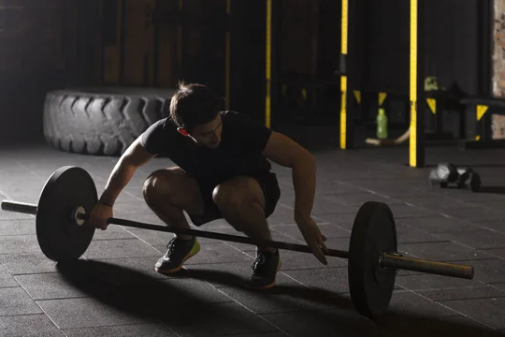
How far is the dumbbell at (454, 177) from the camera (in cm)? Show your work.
Edge pixels: (428, 174), (480, 180)
Actual span ≈ 29.3 cm
Apparent span = √((480 − 428)² + (180 − 174)²) = 52 px
Focal length ≈ 920 px
Distance from the camera = focal length × actual span ÷ apparent span = 920 × 29.3 ÷ 52 = 518.4 cm
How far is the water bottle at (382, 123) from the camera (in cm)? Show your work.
Edge pixels: (381, 107), (381, 139)
Actual span ≈ 25.6 cm
Apparent span = 139 − 107 = 32 px
Distance from the camera = focal length × actual span ÷ apparent span = 920 × 25.6 ÷ 32 = 736.0 cm
